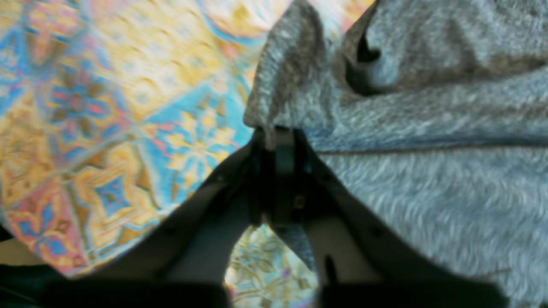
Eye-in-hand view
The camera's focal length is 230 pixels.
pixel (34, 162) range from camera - 21.0 cm
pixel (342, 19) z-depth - 16.0 cm
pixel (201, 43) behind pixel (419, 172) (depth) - 4.1 cm
